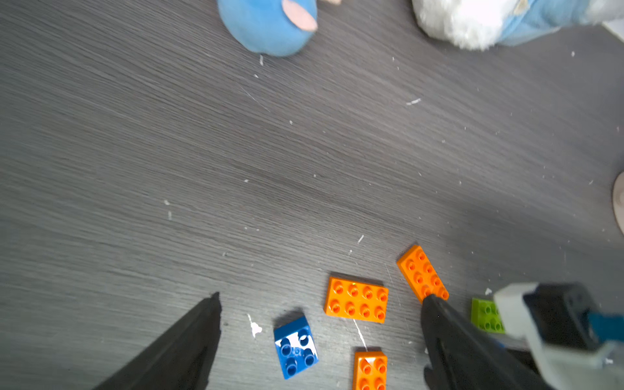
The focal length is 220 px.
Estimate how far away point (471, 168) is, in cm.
28.7
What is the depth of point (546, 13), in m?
0.234
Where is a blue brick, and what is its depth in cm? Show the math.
Position in the image: (296, 351)
Opposite edges: (277, 352), (314, 341)
Span in the image = √((314 − 277)² + (352 − 341)²) = 39 px
Actual span ≈ 3.2 cm
Distance = focal length × actual span ÷ span in the image = 220 × 3.2 ÷ 39 = 18.1 cm
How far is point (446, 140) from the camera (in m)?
0.281
